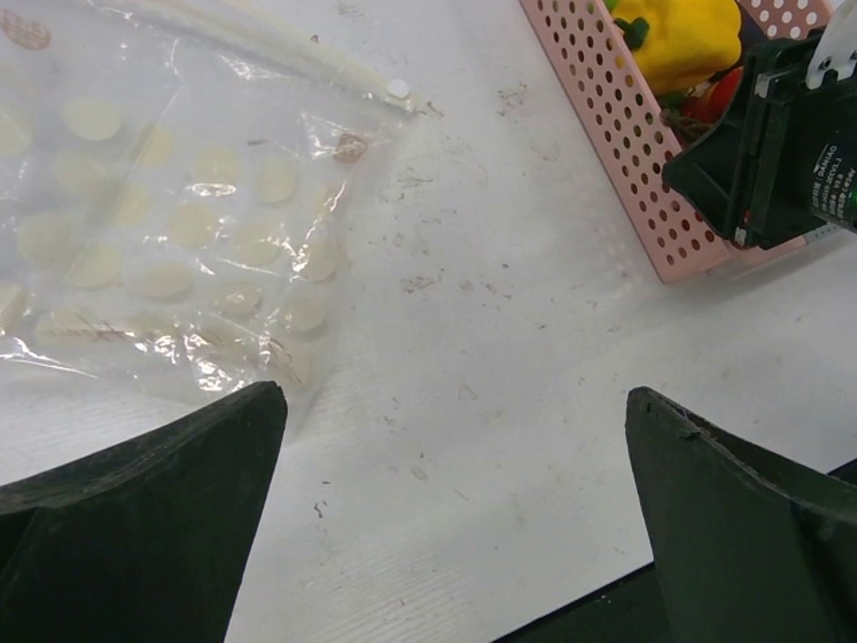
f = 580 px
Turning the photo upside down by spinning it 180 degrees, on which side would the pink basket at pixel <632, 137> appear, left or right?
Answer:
left
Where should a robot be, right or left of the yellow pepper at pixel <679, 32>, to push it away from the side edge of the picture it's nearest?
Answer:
right
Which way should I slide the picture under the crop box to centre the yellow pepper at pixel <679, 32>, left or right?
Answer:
left
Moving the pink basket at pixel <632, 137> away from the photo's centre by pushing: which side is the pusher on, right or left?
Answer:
left
